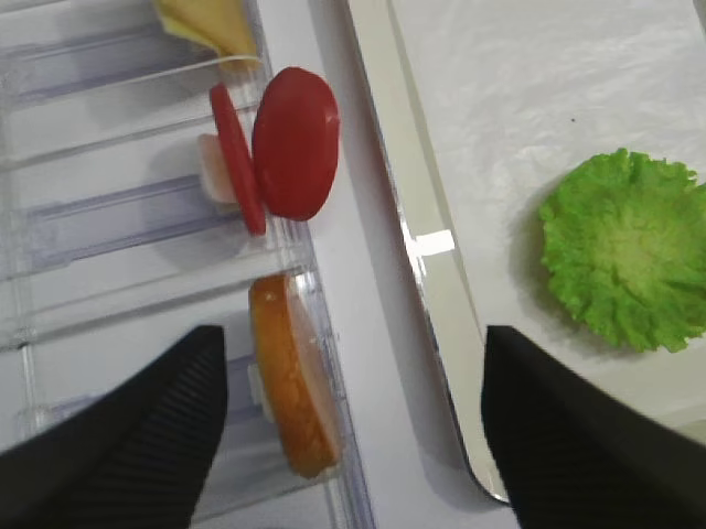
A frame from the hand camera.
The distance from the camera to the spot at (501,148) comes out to 34.6 centimeters.
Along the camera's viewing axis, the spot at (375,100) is 33.3 centimeters out.
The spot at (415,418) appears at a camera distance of 31.7 centimeters.
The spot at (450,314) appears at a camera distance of 32.4 centimeters.
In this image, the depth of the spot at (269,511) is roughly 30.6 centimeters.
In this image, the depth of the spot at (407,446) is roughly 31.4 centimeters.
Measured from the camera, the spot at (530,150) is 34.6 centimeters away.
